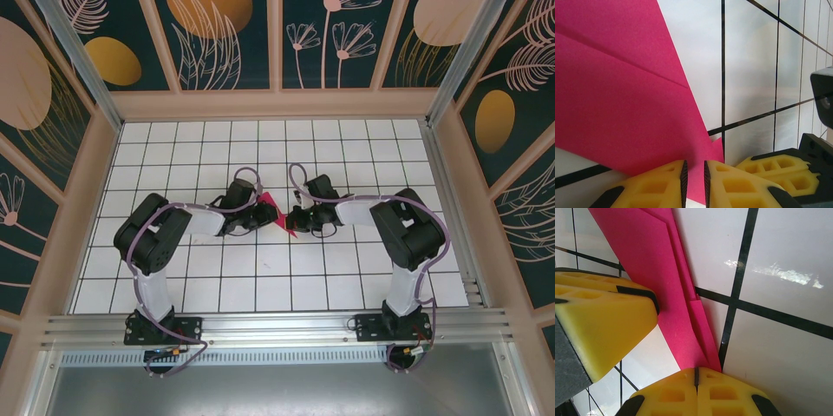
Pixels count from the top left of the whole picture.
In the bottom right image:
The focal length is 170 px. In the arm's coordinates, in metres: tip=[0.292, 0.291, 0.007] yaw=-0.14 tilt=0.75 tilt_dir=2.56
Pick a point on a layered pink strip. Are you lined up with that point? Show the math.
Layered pink strip: at (668, 290)
Where the gripper would land if lowered straight down: (700, 375)
Error right in the image ≈ -0.018 m
Error up in the image ≈ 0.047 m
Image right, in the arm's axes = (cos(yaw), sin(yaw)) = (cos(-0.14), sin(-0.14)) = (0.990, -0.140)
Image up, in the arm's axes = (-sin(yaw), cos(yaw)) = (0.140, 0.990)
Move = error right × image right + error up × image up = -0.018 × (0.990, -0.140) + 0.047 × (0.140, 0.990) = (-0.011, 0.049) m
Target = tip + move = (0.292, 0.291) + (-0.011, 0.049) = (0.281, 0.340) m
Length of the move = √((-0.011)² + 0.049²) = 0.050 m
Lined up (within 0.02 m)? 0.050 ≥ 0.02, so no
